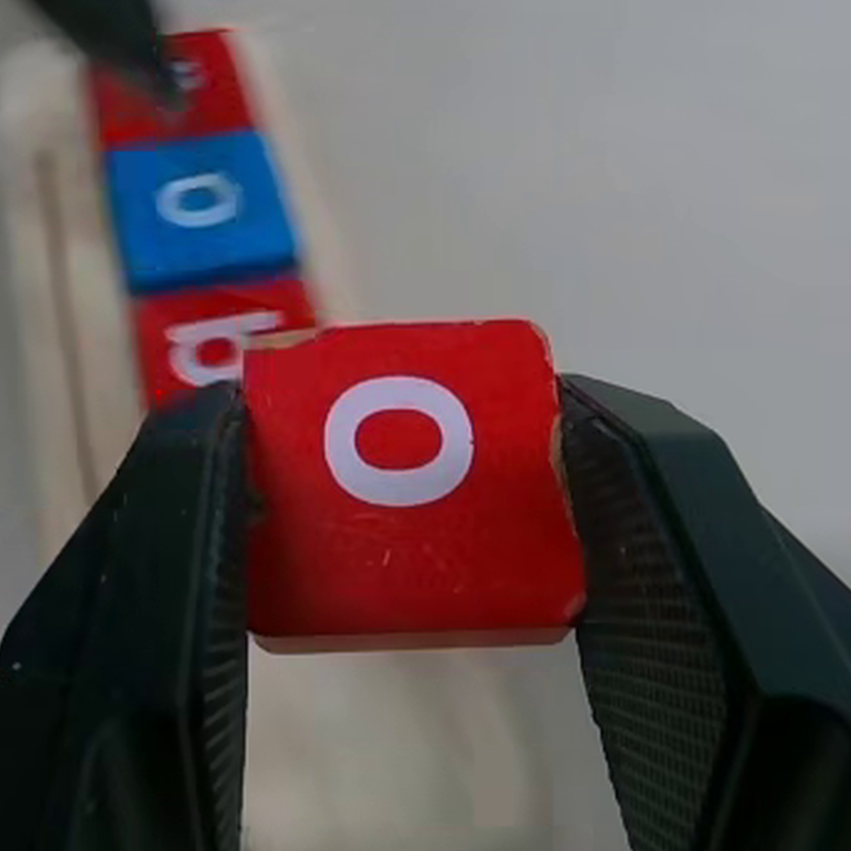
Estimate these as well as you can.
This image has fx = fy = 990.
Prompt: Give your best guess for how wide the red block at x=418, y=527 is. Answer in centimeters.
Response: About 2.8 cm

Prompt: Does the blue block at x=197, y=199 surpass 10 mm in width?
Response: Yes

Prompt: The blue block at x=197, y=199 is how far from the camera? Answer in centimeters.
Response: About 18.4 cm

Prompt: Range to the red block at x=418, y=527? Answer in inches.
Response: About 3.5 in

